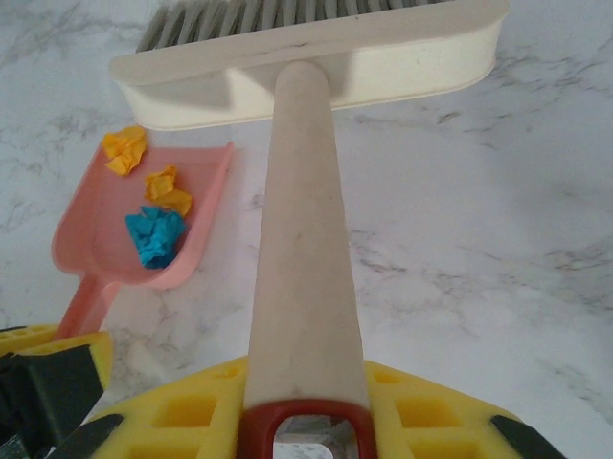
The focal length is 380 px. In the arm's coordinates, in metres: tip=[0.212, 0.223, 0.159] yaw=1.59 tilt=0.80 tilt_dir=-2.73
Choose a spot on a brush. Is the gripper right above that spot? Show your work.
Brush: pixel (301, 239)
Where the gripper would land: (308, 377)
Offset right in the image ≈ 0.004 m
Offset up in the image ≈ 0.032 m
Image right, in the arm's axes = (cos(yaw), sin(yaw)) = (cos(1.59), sin(1.59)) = (-0.019, 1.000)
Image up, in the arm's axes = (-sin(yaw), cos(yaw)) = (-1.000, -0.019)
Move = offset right × image right + offset up × image up = 0.004 × (-0.019, 1.000) + 0.032 × (-1.000, -0.019) = (-0.032, 0.003) m
Target = tip + move = (0.212, 0.223) + (-0.032, 0.003) = (0.180, 0.226) m
Length of the move = √((-0.032)² + 0.003²) = 0.032 m
Lined up (within 0.02 m)? 0.032 ≥ 0.02, so no
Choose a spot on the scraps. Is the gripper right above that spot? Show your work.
Scraps: pixel (154, 235)
Where the gripper would land: (308, 377)
Offset right in the image ≈ -0.163 m
Offset up in the image ≈ 0.085 m
Image right, in the arm's axes = (cos(yaw), sin(yaw)) = (cos(1.59), sin(1.59)) = (-0.019, 1.000)
Image up, in the arm's axes = (-sin(yaw), cos(yaw)) = (-1.000, -0.019)
Move = offset right × image right + offset up × image up = -0.163 × (-0.019, 1.000) + 0.085 × (-1.000, -0.019) = (-0.082, -0.165) m
Target = tip + move = (0.212, 0.223) + (-0.082, -0.165) = (0.130, 0.058) m
Length of the move = √((-0.082)² + (-0.165)²) = 0.184 m
Lined up (within 0.02 m)? 0.184 ≥ 0.02, so no
